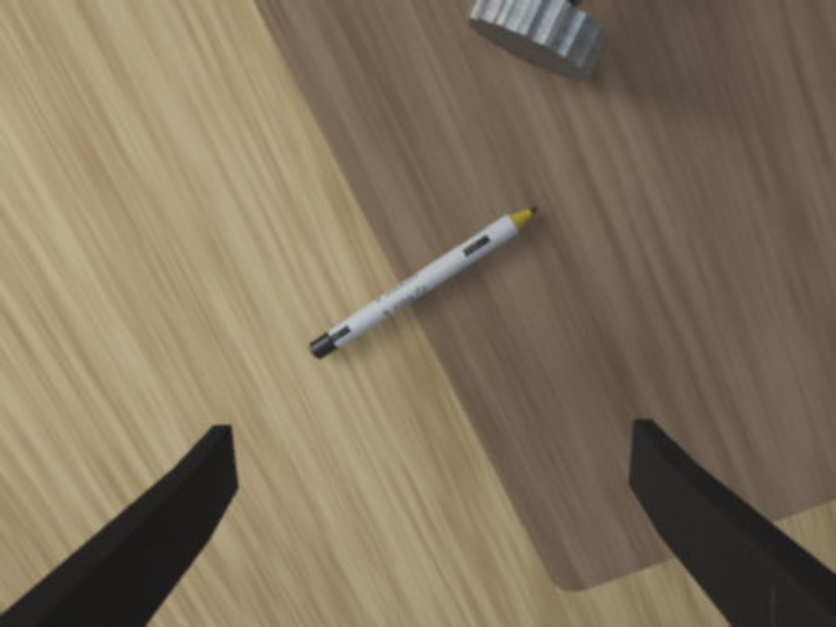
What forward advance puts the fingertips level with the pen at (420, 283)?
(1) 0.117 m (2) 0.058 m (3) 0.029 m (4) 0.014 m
(1) 0.117 m
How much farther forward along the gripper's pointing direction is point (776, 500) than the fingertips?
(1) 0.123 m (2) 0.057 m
(1) 0.123 m
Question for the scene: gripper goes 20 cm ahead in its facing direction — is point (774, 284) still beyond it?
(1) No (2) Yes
(1) No
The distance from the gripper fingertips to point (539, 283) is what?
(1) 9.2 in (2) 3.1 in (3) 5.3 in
(3) 5.3 in
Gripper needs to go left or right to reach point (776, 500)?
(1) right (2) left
(1) right
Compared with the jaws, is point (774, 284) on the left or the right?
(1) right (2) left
(1) right
